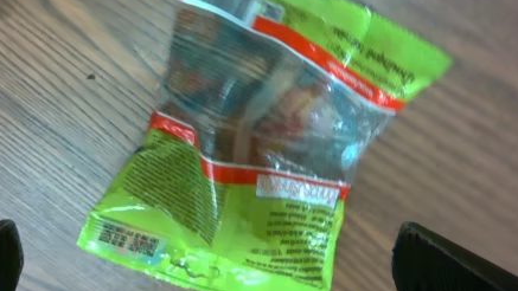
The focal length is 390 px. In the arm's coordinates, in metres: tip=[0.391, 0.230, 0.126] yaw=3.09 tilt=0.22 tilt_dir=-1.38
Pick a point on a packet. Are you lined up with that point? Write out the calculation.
Packet: pixel (296, 72)
Where the gripper would land: (216, 126)
Gap right in the image ~ 0.039 m
Gap up in the image ~ 0.028 m
Image right, in the arm's axes = (cos(yaw), sin(yaw)) = (cos(3.09), sin(3.09)) = (-0.999, 0.052)
Image up, in the arm's axes = (-sin(yaw), cos(yaw)) = (-0.052, -0.999)
Move = gap right * image right + gap up * image up = 0.039 * (-0.999, 0.052) + 0.028 * (-0.052, -0.999) = (-0.040, -0.026) m
Target = tip + move = (0.391, 0.230) + (-0.040, -0.026) = (0.351, 0.204) m
Distance to move = sqrt((-0.040)**2 + (-0.026)**2) = 0.048 m
Lined up (within 0.02 m)? 0.048 >= 0.02, so no
